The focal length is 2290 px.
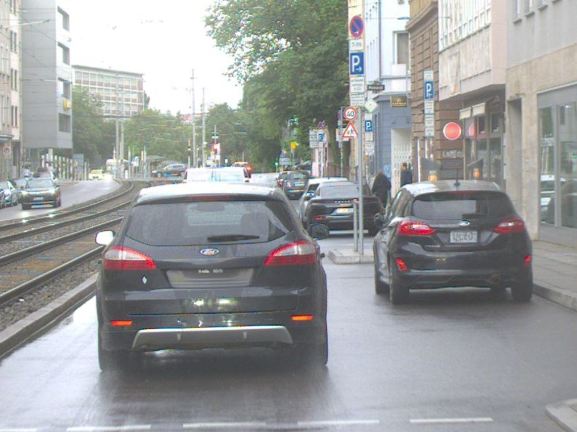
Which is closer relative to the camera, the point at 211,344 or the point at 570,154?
the point at 211,344

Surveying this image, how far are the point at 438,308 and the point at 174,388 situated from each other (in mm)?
9462

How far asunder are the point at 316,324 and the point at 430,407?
2195 mm

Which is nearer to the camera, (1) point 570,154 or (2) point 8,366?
(2) point 8,366

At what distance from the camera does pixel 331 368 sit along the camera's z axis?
17.1 metres

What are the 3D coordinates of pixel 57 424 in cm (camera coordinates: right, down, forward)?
(-143, 129, 1419)

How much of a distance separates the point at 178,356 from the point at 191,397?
0.41 metres

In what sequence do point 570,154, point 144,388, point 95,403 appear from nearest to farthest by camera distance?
point 95,403, point 144,388, point 570,154

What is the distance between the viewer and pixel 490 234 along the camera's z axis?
26.9 metres

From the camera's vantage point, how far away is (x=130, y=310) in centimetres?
1685

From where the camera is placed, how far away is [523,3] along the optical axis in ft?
169

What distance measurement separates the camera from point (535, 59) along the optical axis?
165ft

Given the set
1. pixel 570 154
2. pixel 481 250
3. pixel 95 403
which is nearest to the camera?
pixel 95 403

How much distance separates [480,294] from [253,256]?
37.1 feet

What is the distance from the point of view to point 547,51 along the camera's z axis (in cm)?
4787

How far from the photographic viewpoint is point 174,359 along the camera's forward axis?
16.6 meters

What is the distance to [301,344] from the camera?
664 inches

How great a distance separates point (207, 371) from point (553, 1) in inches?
1252

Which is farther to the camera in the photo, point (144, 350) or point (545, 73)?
point (545, 73)

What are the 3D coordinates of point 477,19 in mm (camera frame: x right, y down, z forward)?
(4919, -5122, 59917)

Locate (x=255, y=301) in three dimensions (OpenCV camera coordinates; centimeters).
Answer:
(-24, 62, 1673)

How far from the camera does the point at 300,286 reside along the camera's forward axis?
1680 centimetres

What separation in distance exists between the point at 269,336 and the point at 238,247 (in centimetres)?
69
